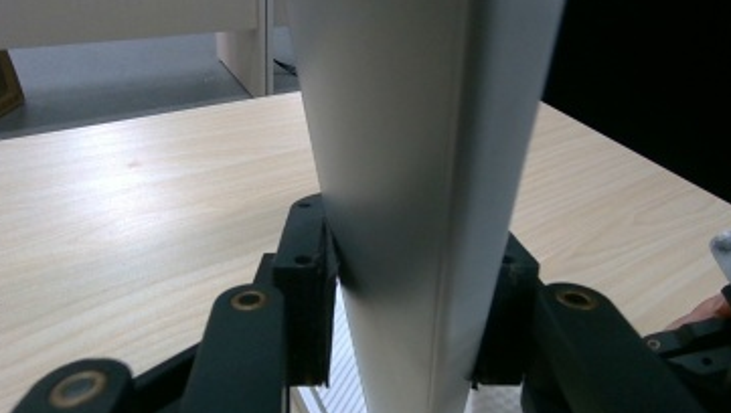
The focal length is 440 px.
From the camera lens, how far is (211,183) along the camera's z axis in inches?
14.89

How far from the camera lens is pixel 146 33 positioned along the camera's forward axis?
1.427m

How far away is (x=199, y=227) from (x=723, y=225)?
0.473 meters

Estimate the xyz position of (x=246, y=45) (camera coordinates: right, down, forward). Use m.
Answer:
(-0.494, -0.665, 1.782)

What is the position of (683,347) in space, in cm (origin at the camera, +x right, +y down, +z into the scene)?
(13.1, 5.8, 18.6)

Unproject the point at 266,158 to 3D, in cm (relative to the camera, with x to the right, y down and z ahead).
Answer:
(-9.5, -4.6, 41.8)

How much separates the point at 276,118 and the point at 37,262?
26.5cm

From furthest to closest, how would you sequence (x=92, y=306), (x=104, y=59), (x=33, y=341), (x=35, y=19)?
(x=104, y=59) > (x=35, y=19) > (x=92, y=306) > (x=33, y=341)

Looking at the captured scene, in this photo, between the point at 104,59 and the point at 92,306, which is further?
the point at 104,59

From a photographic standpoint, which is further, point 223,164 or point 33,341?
point 223,164

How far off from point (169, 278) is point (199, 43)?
2.293 meters

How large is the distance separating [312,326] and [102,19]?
1617mm

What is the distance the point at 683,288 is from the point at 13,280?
1.580 ft

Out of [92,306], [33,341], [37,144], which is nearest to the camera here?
[33,341]

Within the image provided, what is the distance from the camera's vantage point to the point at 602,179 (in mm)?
463

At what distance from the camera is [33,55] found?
1951 millimetres

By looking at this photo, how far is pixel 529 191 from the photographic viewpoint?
429mm

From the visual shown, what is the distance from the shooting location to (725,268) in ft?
0.485

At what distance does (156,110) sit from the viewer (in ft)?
5.617

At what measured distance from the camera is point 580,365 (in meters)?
0.057

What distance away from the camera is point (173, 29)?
1463mm

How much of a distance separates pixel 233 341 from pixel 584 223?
15.69 inches

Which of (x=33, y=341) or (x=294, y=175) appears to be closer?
(x=33, y=341)
